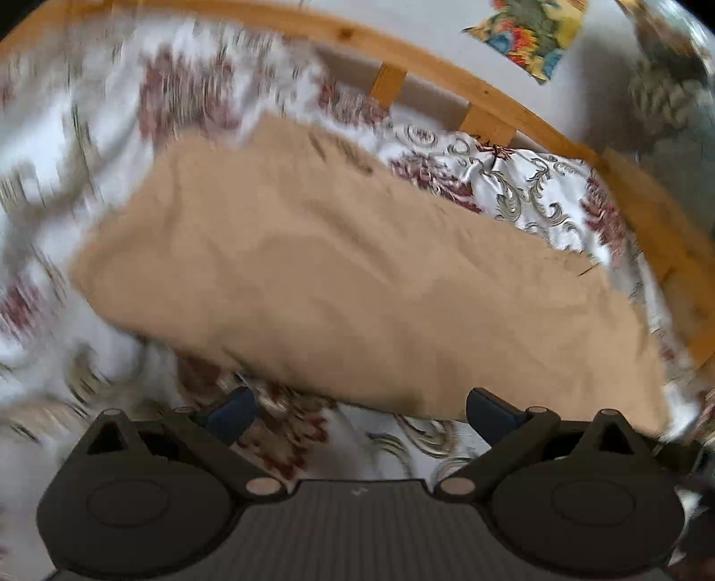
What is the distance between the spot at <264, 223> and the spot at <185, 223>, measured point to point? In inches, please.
approximately 2.4 inches

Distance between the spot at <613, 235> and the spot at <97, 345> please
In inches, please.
approximately 26.8 inches

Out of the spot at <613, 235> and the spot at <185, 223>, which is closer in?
the spot at <185, 223>

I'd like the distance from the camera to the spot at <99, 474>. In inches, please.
approximately 1.9 inches

